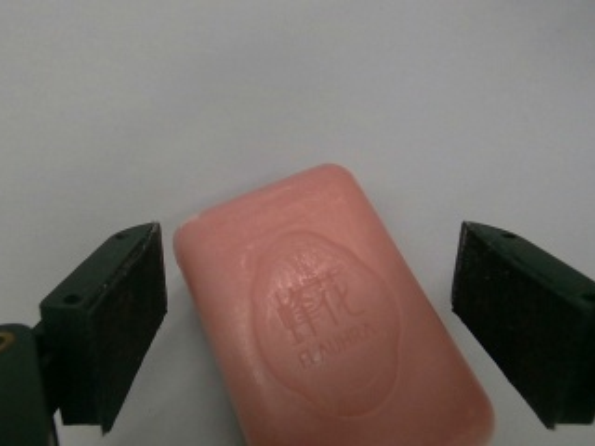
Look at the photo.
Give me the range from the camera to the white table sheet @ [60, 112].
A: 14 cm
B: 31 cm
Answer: A
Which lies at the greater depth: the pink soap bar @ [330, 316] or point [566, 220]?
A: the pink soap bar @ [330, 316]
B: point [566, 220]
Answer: B
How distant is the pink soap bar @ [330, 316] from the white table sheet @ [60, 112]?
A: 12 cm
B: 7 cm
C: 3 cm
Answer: A
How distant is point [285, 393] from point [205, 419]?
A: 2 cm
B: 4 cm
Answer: B
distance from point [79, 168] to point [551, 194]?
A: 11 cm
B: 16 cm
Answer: B
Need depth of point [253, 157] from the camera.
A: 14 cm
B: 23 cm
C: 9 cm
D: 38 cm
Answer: A
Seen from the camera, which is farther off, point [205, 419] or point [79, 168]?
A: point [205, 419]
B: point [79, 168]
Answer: B
